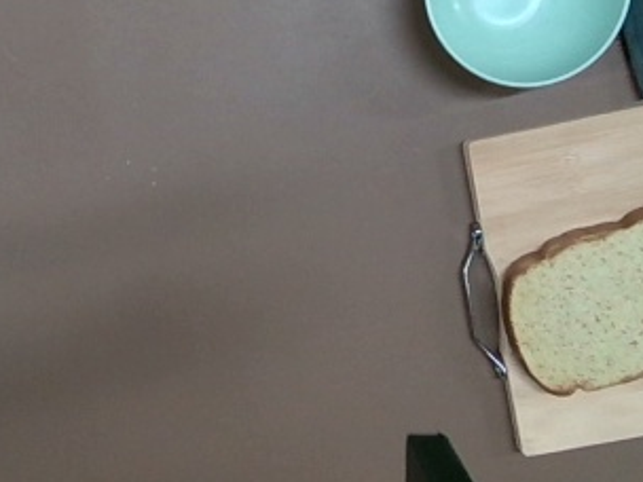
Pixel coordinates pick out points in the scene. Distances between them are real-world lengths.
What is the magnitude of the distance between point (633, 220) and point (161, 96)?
34.4 centimetres

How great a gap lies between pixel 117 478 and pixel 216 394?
102 mm

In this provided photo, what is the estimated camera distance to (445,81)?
1.947ft

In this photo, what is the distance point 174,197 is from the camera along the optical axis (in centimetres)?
59.3

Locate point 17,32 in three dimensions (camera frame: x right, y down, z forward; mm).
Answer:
(-220, -151, 562)

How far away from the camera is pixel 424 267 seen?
61.8cm

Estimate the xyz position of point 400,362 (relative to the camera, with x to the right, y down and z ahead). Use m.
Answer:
(0.057, 0.088, 0.630)

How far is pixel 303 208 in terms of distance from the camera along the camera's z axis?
1.977ft

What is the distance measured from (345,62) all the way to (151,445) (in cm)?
32.1

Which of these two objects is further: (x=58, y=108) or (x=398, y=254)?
(x=398, y=254)

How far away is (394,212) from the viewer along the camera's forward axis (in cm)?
60.8

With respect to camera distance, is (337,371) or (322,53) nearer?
(322,53)

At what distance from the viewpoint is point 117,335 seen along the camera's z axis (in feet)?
2.000

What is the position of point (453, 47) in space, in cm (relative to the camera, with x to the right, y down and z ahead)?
(8.7, -12.9, 54.9)

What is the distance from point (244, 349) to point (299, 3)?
0.845 feet

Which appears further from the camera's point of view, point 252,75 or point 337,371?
point 337,371

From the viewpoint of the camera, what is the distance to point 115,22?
56.6cm

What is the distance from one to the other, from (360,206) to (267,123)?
9.1 centimetres

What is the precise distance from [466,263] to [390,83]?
14.2 centimetres

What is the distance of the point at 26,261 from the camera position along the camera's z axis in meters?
0.594

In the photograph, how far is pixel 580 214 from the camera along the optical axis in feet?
2.000
